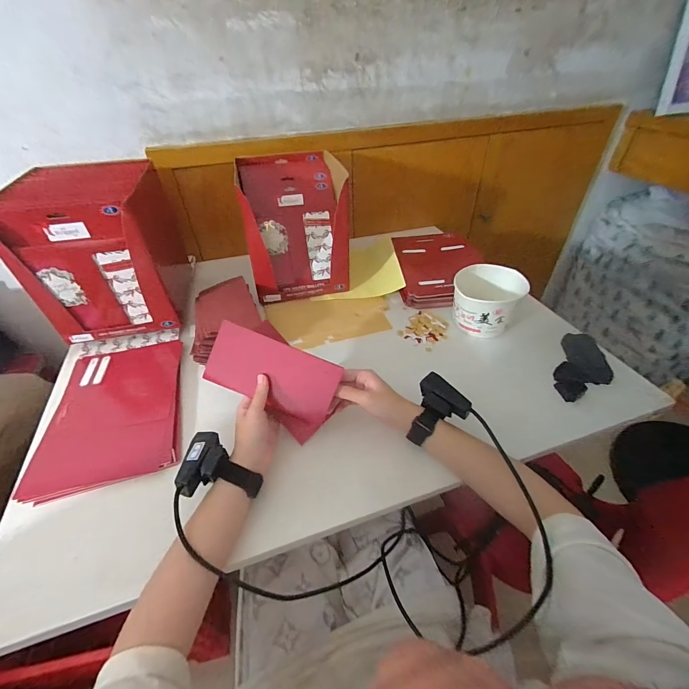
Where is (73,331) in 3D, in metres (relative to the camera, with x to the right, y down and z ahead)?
(-0.483, -0.023, 0.599)

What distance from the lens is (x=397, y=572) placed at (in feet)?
1.602

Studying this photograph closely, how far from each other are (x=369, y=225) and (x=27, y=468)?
933 mm

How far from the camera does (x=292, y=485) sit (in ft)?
1.570

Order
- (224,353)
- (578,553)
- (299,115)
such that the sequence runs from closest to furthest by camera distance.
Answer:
(578,553)
(224,353)
(299,115)

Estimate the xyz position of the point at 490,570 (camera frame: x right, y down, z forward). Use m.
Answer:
(0.272, 0.422, 0.628)

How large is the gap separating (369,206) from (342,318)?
1.580 ft

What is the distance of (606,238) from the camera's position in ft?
3.972

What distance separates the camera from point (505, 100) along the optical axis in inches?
35.07

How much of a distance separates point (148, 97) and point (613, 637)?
104.4 centimetres

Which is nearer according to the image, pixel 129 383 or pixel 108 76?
pixel 129 383

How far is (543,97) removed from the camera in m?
0.928

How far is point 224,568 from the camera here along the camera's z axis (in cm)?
35.5

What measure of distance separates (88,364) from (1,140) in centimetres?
52.0

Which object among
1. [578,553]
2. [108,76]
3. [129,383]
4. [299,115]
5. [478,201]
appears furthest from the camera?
[478,201]

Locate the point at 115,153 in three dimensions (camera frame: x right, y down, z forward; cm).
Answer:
(-49.9, -41.7, 73.2)

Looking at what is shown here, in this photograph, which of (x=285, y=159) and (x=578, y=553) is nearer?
(x=578, y=553)

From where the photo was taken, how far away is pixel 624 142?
1.072 metres

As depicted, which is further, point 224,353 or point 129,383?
point 129,383

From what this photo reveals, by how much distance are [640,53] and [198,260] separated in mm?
1328

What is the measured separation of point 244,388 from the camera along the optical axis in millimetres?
455

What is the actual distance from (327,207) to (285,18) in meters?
0.366

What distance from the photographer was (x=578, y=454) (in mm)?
1041
